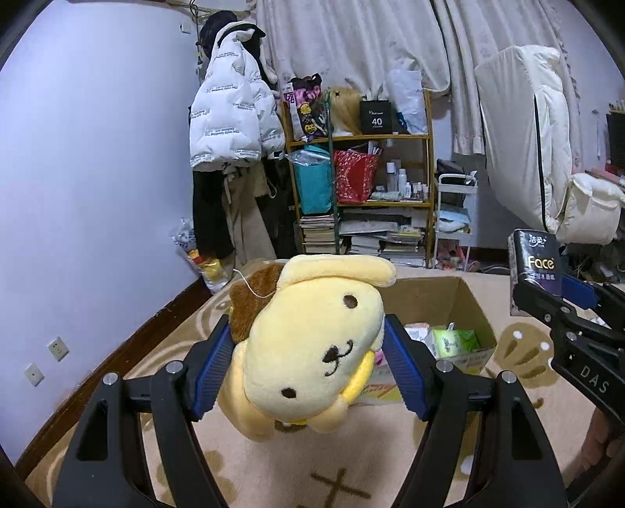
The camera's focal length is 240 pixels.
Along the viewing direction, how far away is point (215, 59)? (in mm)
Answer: 759 mm
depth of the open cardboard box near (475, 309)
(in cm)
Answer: 27.1 cm
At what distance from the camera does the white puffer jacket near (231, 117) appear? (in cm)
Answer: 79.3 cm
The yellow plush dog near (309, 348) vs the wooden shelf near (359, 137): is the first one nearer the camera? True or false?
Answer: true
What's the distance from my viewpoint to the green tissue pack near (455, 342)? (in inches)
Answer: 9.6 in
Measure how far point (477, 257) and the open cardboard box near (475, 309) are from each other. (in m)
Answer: 1.303 m
